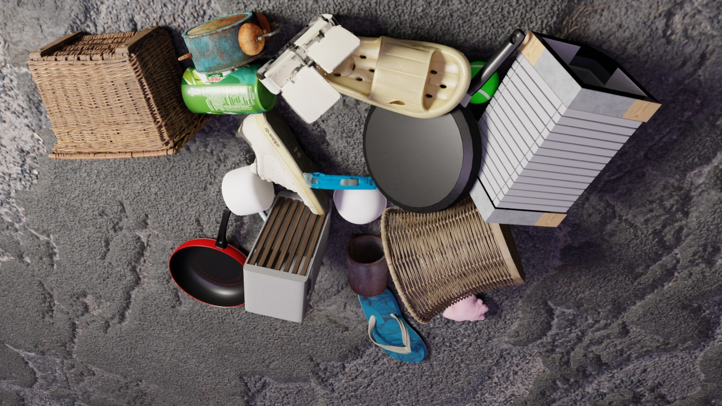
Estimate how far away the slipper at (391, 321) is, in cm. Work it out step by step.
Edges: (368, 296), (411, 362)
Actual span parallel to the image plane ≈ 19.1 cm
Span in pixels = √((411 − 368)² + (362 − 296)²) = 79 px
Focal length ≈ 520 px
Depth = focal length × actual span ÷ span in pixels = 520 × 19.1 ÷ 79 = 125.7 cm
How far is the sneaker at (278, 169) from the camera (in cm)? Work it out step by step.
Edges: (250, 114), (318, 215)
Actual span parallel to the image plane ≈ 23.0 cm
Span in pixels = √((318 − 250)² + (215 − 114)²) = 122 px
Depth = focal length × actual span ÷ span in pixels = 520 × 23.0 ÷ 122 = 98.0 cm
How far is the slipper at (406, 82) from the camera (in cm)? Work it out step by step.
Edges: (324, 73), (457, 105)
Actual span parallel to the image plane ≈ 20.6 cm
Span in pixels = √((457 − 324)² + (105 − 73)²) = 137 px
Depth = focal length × actual span ÷ span in pixels = 520 × 20.6 ÷ 137 = 78.2 cm
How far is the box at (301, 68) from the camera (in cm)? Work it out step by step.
Edges: (285, 101), (353, 34)
Actual span parallel to the image plane ≈ 14.1 cm
Span in pixels = √((353 − 285)² + (101 − 34)²) = 95 px
Depth = focal length × actual span ÷ span in pixels = 520 × 14.1 ÷ 95 = 77.2 cm
